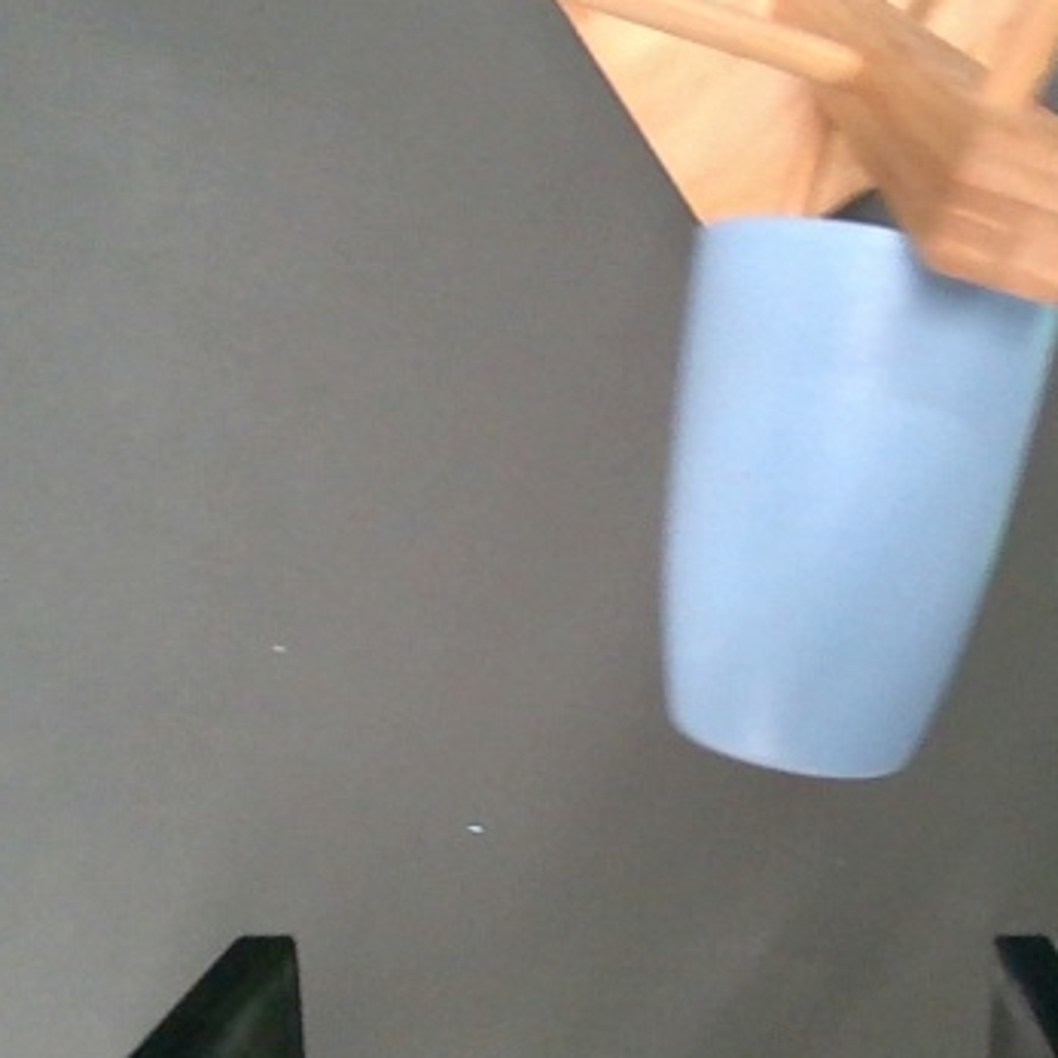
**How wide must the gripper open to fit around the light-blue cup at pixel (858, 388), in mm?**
70 mm

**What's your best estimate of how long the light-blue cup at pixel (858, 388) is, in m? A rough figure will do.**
0.11 m

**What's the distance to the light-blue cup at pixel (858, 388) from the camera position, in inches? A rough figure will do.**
9 in

